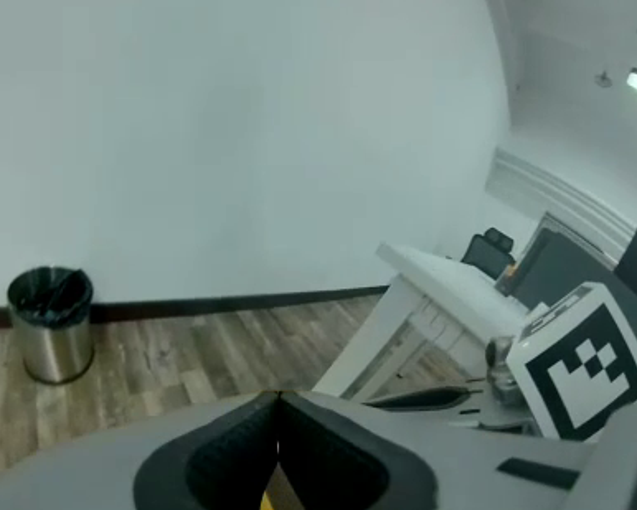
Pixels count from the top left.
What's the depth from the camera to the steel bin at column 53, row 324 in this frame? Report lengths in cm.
Approx. 39.2cm.

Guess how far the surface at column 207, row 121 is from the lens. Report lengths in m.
Approx. 0.689m.

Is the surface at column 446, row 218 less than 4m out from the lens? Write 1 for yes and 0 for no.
1

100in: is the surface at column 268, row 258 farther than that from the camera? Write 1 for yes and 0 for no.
0

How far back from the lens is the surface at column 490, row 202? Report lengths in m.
Approx. 3.217m.

